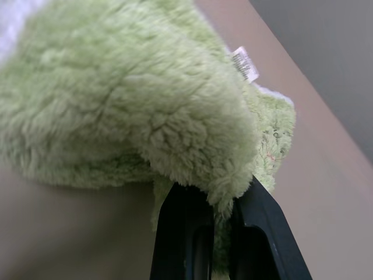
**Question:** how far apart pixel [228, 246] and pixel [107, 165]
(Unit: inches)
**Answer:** 1.9 in

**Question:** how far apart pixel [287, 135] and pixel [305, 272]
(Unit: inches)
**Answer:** 3.9 in

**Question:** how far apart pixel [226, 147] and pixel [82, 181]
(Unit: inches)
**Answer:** 2.1 in

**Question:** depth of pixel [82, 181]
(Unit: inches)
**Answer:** 3.2 in

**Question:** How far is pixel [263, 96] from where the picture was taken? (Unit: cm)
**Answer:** 13.6 cm

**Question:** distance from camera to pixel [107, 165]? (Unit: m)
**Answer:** 0.080 m

